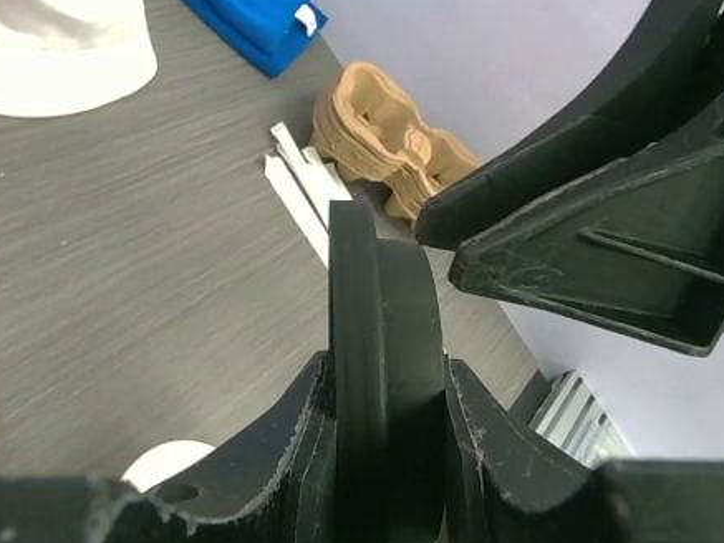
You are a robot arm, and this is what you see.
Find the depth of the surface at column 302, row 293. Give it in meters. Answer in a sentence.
From where the picture was taken, the surface at column 302, row 293 is about 0.616 meters away.
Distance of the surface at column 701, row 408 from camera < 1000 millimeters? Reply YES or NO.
YES
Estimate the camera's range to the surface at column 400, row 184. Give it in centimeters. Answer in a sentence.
The surface at column 400, row 184 sits 69.7 centimeters from the camera.
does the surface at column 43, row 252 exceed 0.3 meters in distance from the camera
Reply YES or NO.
YES
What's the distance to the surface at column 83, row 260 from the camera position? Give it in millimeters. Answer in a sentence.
The surface at column 83, row 260 sits 500 millimeters from the camera.
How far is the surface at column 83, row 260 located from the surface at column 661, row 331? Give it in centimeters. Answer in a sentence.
The estimated distance from the surface at column 661, row 331 to the surface at column 83, row 260 is 43.2 centimeters.
